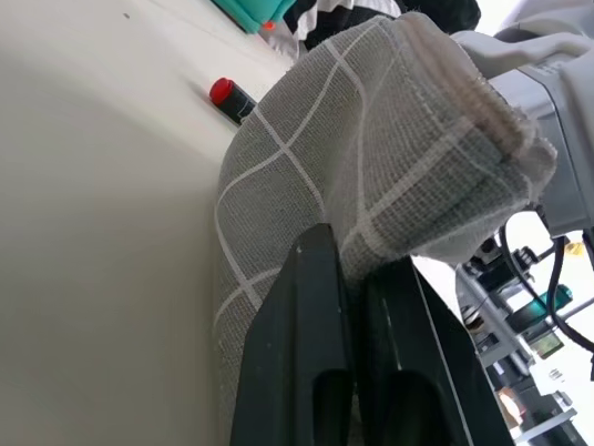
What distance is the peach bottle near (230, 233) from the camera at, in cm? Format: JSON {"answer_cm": null}
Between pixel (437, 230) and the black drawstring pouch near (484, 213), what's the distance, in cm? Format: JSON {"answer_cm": null}
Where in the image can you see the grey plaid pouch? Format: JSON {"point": [374, 154]}
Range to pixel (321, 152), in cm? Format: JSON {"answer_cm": 11.5}
